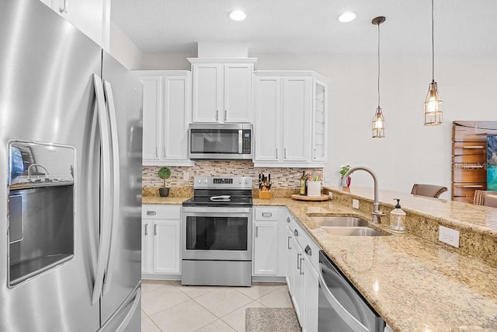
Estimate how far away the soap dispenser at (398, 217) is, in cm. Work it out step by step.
Endpoints: (398, 198), (397, 232)
True size ~ 20.0 cm
Size in pixels = sqrt((398 - 397)**2 + (232 - 198)**2) = 34 px
Focal length ~ 280 px
Depth = focal length * true size / size in pixels = 280 * 20.0 / 34 = 164.7 cm
